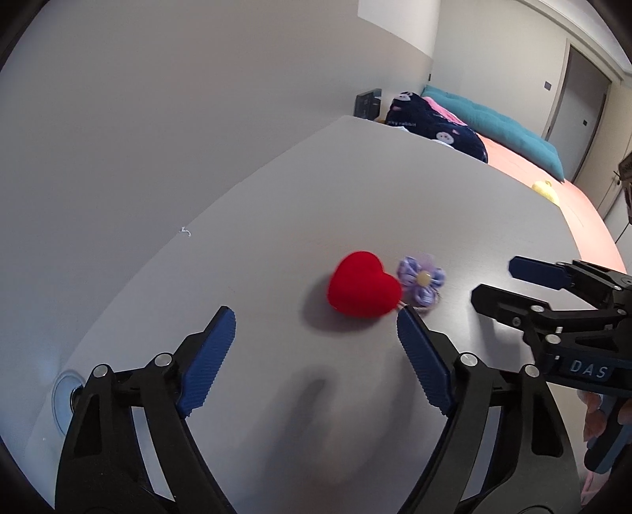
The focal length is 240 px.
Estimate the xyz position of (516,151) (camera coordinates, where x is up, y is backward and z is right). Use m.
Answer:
(0.786, -1.306, 1.555)

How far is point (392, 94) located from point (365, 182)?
66.7 centimetres

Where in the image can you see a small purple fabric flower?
(422, 282)

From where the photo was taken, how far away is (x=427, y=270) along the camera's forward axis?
0.555ft

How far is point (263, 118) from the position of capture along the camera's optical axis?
0.234 meters

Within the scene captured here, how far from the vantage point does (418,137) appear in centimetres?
39.3

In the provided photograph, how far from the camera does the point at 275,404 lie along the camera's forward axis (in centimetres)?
11.6

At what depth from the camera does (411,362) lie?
94 millimetres

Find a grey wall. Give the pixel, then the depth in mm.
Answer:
[157,138], 136 mm

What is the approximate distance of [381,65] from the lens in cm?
48.4

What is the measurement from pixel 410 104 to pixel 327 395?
0.669m

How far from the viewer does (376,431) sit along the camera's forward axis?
0.351ft

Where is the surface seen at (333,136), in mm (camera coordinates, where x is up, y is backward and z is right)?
(181, -350, 26)

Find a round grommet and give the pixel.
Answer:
[73,396]

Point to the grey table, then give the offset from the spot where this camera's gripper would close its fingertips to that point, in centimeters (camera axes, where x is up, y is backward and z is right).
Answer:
(356, 197), offset (9.0, -11.3, 4.0)

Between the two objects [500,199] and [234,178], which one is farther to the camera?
[500,199]

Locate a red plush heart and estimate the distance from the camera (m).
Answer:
[362,290], 0.144 m

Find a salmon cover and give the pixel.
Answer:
(580, 212)

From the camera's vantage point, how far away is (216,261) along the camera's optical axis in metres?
0.179

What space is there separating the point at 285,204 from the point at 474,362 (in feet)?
0.661

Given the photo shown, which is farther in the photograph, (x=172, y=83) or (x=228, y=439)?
(x=172, y=83)

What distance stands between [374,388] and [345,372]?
2.0cm

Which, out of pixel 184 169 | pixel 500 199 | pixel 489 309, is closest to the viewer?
pixel 489 309
